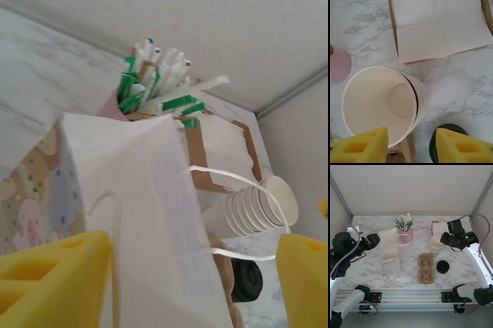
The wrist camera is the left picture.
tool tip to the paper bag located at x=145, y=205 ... 14 cm
